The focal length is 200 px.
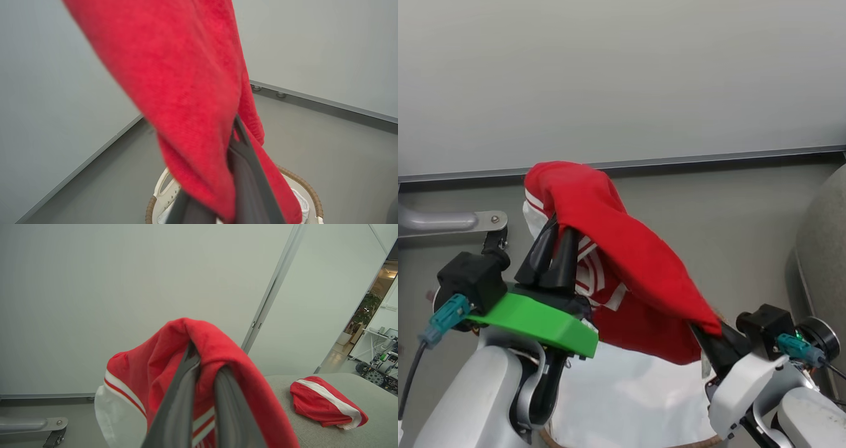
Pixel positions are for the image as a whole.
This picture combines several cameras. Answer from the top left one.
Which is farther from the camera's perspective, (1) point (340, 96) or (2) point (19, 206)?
(1) point (340, 96)

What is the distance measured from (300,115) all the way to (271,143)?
168 mm

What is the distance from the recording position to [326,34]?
0.468 metres

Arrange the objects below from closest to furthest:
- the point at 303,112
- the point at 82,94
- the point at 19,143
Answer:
the point at 19,143, the point at 82,94, the point at 303,112

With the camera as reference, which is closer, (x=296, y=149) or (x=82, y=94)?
(x=82, y=94)

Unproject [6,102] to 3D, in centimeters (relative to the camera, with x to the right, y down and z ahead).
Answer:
(-37.9, -1.9, 40.2)

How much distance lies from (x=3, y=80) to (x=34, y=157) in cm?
18.8

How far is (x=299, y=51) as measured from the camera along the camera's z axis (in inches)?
21.30

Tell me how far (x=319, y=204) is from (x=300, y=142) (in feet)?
0.977

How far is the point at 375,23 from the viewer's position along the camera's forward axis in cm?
39.0

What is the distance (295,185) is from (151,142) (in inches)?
19.54

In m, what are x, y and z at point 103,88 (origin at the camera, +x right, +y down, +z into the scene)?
(-0.260, -0.065, 0.557)

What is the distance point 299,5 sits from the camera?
0.461 m

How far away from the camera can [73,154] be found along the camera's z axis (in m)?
0.553

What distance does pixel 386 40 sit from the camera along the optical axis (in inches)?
15.67

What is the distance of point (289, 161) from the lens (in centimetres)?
55.8

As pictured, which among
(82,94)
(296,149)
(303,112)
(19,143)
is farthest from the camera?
(303,112)

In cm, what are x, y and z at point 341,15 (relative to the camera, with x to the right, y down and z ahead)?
(34.7, -23.6, 42.2)

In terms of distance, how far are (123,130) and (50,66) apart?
0.914ft

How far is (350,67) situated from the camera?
1.592ft

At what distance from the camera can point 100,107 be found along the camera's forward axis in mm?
568

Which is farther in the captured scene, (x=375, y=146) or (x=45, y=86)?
(x=375, y=146)

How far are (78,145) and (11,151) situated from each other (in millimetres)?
138
